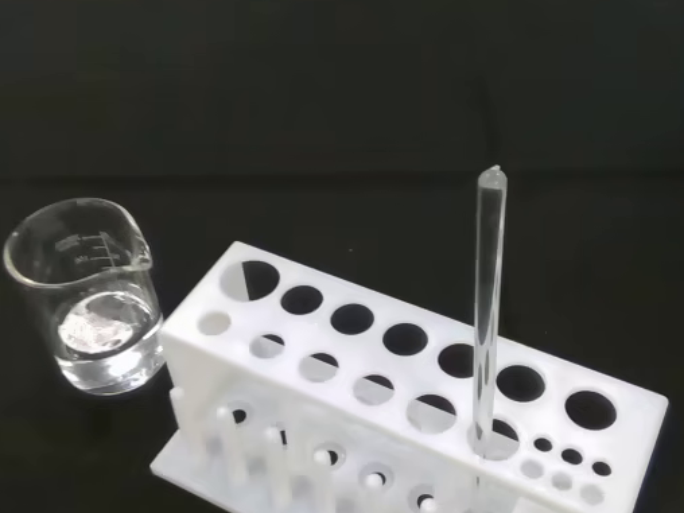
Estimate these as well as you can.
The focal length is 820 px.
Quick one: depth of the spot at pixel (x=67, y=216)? 457 mm.
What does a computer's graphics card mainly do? It processes and produces the images shown on the screen.
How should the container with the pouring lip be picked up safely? Grip it gently around the sides and keep it upright, since it is made of glass and holds a clear liquid.
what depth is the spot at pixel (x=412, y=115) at 656 mm.
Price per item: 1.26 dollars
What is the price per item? The price per item is 1.26 dollars.
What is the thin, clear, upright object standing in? A white rack with holes
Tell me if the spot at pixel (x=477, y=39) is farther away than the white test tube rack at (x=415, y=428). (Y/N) Y.
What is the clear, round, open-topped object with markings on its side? A glass beaker
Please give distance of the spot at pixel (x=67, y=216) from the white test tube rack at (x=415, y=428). 233 mm.
